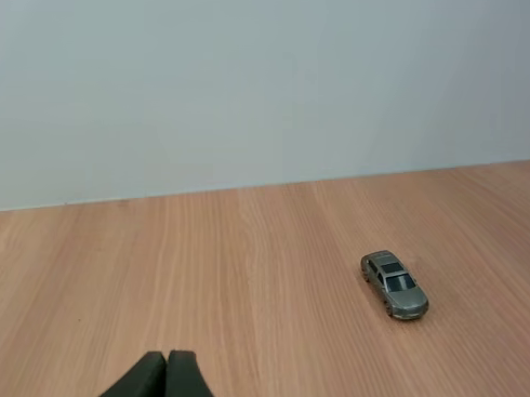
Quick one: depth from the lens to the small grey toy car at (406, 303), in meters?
0.287m

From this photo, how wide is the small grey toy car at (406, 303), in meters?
0.026m

